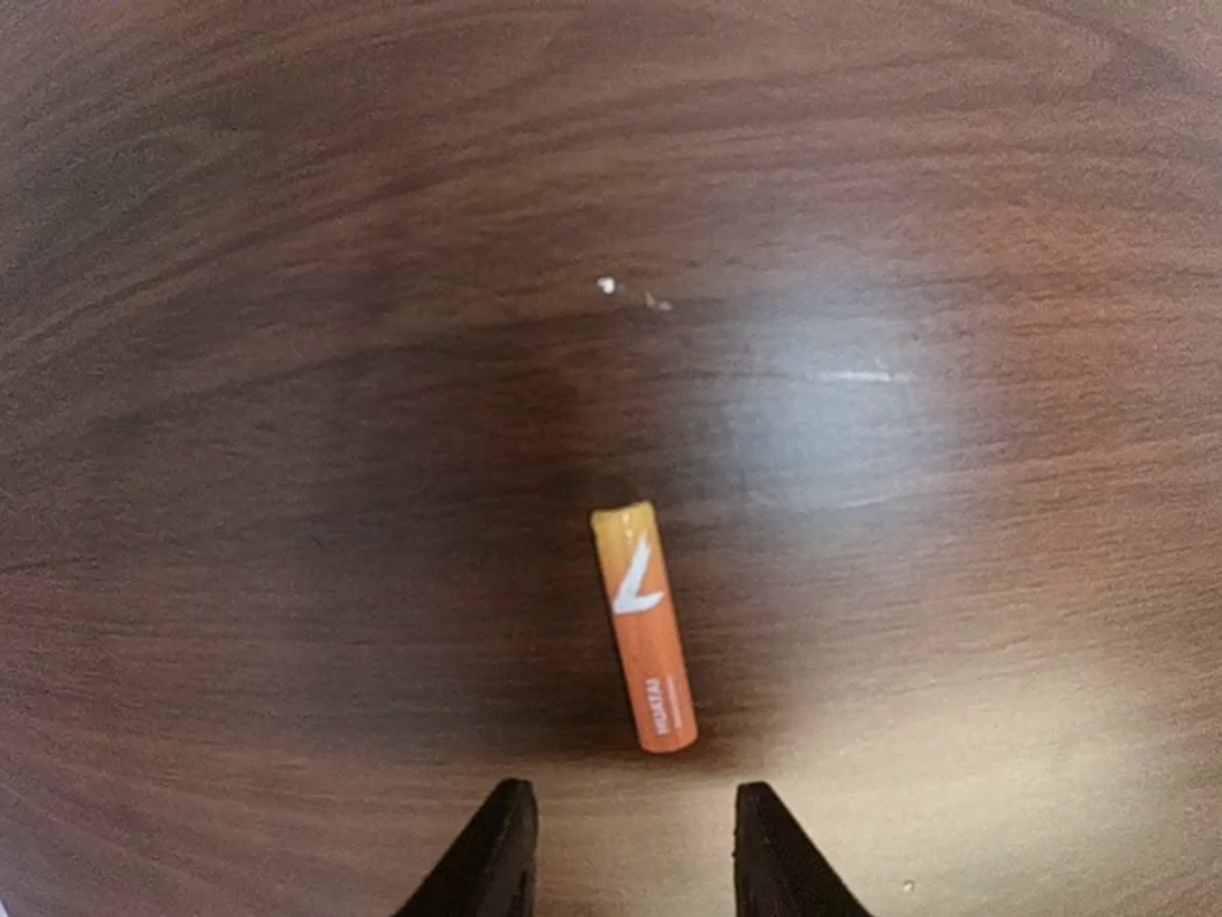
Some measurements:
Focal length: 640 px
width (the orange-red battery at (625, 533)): 1.1 centimeters
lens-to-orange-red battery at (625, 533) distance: 10.6 centimeters
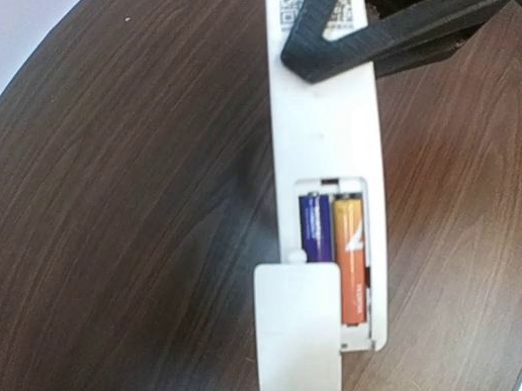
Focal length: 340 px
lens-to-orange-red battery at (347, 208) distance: 10.9 centimeters
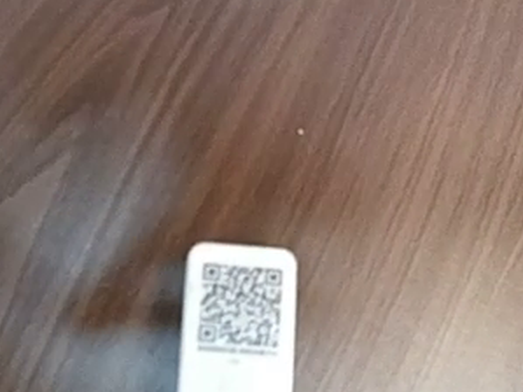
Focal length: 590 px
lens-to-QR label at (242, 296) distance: 18.4 centimeters
